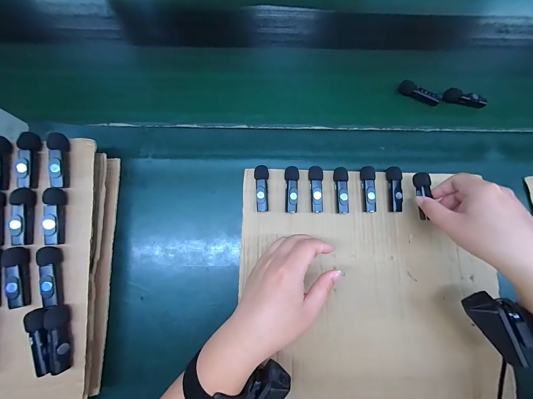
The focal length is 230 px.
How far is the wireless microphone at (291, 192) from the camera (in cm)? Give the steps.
Edge pixels: (291, 166), (291, 213)
True size parallel to the image plane ≈ 6.6 cm
Size in pixels = 213 − 166 = 47 px
Depth = focal length × true size / size in pixels = 230 × 6.6 / 47 = 32.3 cm
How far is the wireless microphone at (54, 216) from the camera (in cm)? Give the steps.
Edge pixels: (54, 187), (54, 245)
True size parallel to the image plane ≈ 6.6 cm
Size in pixels = 245 − 187 = 58 px
Depth = focal length × true size / size in pixels = 230 × 6.6 / 58 = 26.2 cm
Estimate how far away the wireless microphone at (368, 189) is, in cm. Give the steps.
Edge pixels: (367, 166), (368, 212)
True size parallel to the image plane ≈ 6.6 cm
Size in pixels = √((368 − 367)² + (212 − 166)²) = 46 px
Depth = focal length × true size / size in pixels = 230 × 6.6 / 46 = 33.0 cm
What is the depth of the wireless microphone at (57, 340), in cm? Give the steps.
Edge pixels: (56, 306), (59, 374)
True size parallel to the image plane ≈ 7.2 cm
Size in pixels = √((59 − 56)² + (374 − 306)²) = 68 px
Depth = focal length × true size / size in pixels = 230 × 7.2 / 68 = 24.4 cm
